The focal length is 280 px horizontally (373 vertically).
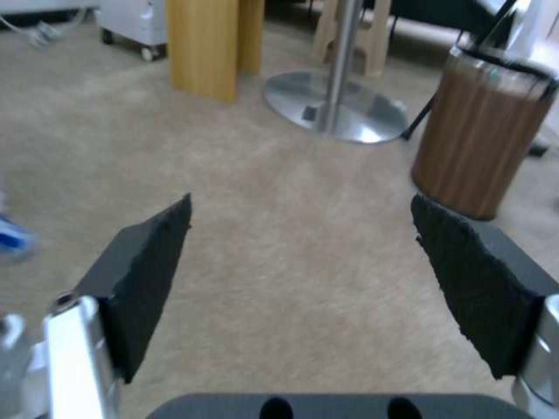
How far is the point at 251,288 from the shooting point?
483mm

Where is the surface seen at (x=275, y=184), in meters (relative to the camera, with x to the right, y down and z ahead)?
(-0.008, -0.044, 0.704)

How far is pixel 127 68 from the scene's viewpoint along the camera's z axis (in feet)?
3.63

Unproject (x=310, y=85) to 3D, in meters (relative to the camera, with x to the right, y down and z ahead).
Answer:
(0.143, -0.415, 1.267)

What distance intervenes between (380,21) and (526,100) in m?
1.06

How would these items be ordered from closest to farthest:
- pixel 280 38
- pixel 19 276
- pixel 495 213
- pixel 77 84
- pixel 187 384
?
1. pixel 187 384
2. pixel 19 276
3. pixel 495 213
4. pixel 77 84
5. pixel 280 38

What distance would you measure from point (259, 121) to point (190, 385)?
703 mm

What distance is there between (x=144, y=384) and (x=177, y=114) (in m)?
0.68

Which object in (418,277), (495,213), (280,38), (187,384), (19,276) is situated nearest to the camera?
(187,384)

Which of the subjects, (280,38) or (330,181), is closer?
(330,181)

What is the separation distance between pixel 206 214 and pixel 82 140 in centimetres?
39.8

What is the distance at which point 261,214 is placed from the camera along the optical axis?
619 millimetres

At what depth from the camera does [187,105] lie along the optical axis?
95.7cm

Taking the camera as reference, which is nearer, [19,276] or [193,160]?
[19,276]

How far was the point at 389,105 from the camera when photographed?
4.076 feet

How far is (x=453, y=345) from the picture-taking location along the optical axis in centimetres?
45.4

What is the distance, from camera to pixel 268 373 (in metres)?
0.39

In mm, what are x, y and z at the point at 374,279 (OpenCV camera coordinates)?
(180, 100, 533)

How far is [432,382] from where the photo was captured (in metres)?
0.41

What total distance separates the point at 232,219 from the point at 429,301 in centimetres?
39.8

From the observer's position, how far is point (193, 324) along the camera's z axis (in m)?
0.42

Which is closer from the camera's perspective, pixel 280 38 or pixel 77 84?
pixel 77 84

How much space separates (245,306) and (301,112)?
27.99 inches
